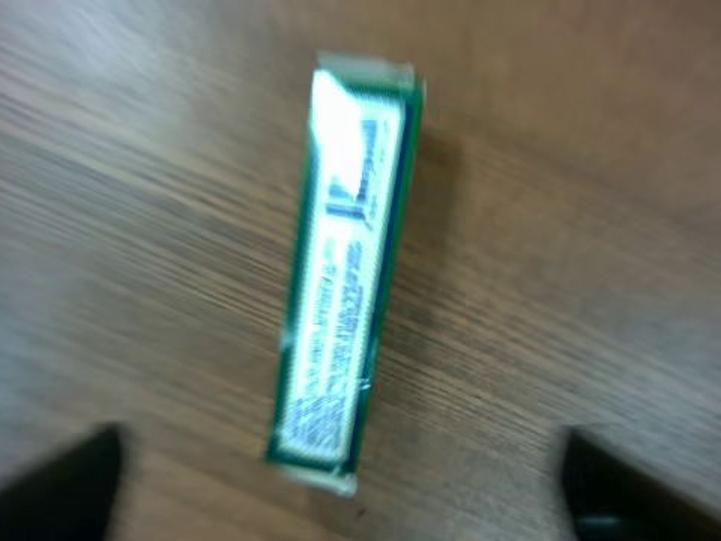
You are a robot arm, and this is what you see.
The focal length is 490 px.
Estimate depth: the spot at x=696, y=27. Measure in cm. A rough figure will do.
The spot at x=696, y=27 sits about 14 cm away.
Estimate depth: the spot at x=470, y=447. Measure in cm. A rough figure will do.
The spot at x=470, y=447 sits about 16 cm away.
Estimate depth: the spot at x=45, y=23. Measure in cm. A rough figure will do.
The spot at x=45, y=23 sits about 14 cm away.
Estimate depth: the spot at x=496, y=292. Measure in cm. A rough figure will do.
The spot at x=496, y=292 sits about 15 cm away.
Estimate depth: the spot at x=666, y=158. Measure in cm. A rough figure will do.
The spot at x=666, y=158 sits about 14 cm away.
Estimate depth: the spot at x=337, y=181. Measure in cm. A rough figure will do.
The spot at x=337, y=181 sits about 11 cm away.
